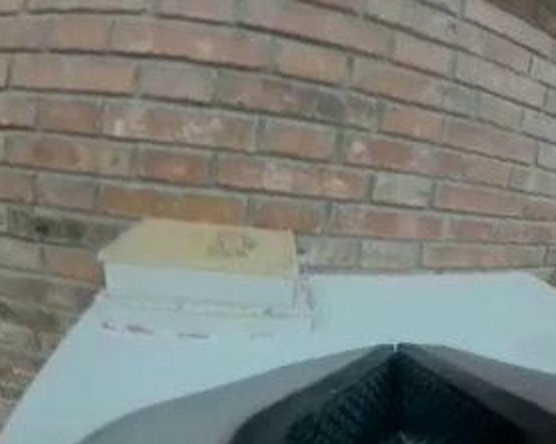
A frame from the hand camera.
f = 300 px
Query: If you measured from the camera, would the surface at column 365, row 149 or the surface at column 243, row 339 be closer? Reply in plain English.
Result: Comparing the surface at column 365, row 149 with the surface at column 243, row 339, the nearer to the camera is the surface at column 243, row 339.
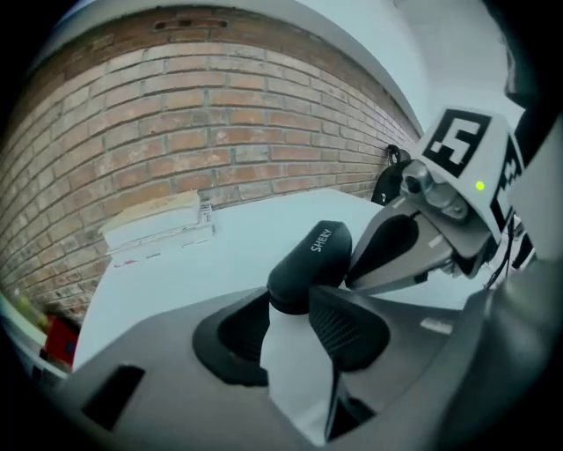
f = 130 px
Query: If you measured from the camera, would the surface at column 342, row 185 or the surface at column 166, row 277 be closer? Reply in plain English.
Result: Comparing the surface at column 342, row 185 with the surface at column 166, row 277, the nearer to the camera is the surface at column 166, row 277.
